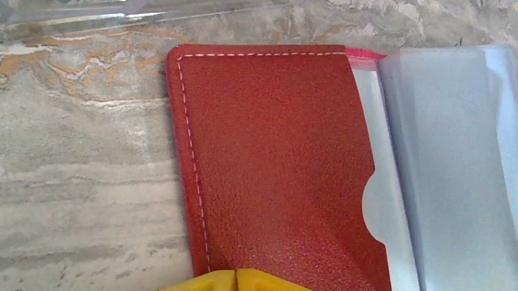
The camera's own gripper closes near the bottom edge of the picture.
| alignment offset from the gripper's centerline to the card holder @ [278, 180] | right 1.3 centimetres and up 2.1 centimetres |
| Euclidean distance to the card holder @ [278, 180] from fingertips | 3.1 centimetres |
